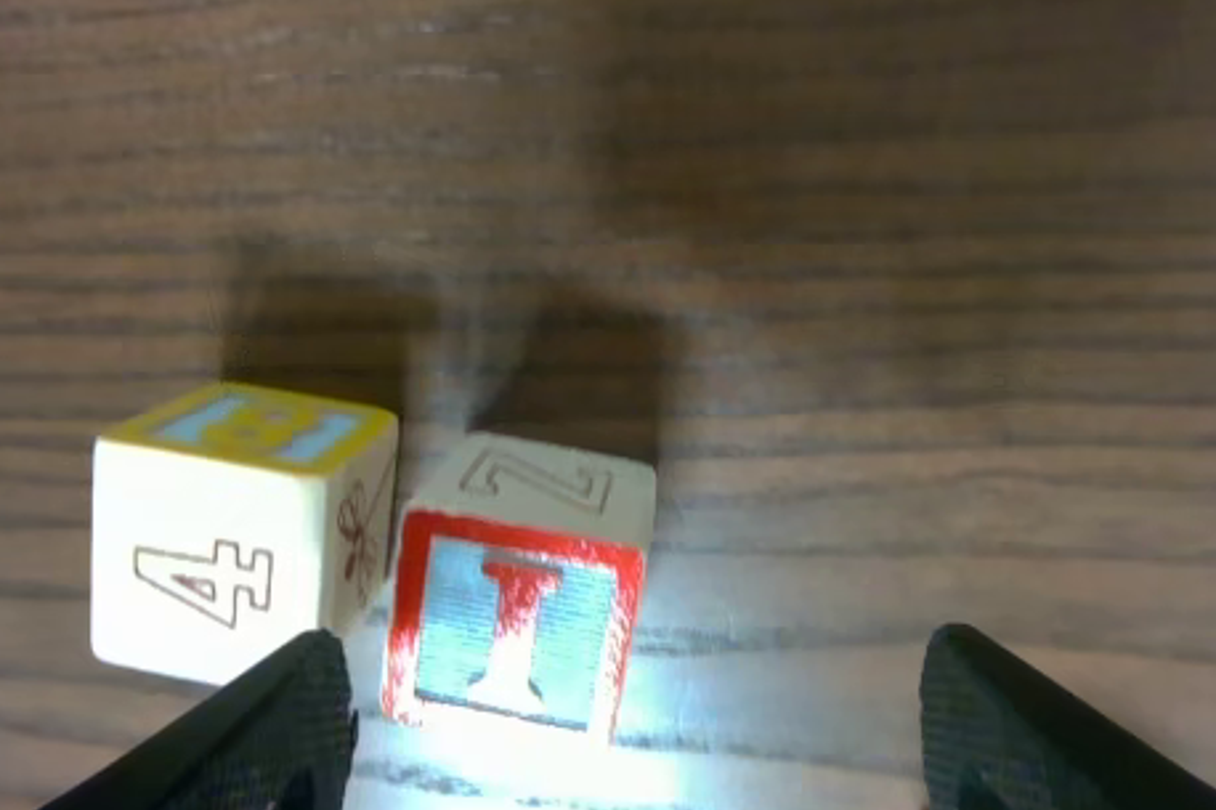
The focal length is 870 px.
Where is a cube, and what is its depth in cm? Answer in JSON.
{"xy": [529, 519], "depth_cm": 10.4}
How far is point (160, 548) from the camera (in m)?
0.106
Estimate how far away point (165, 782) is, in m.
0.062
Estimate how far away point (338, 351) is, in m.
0.131
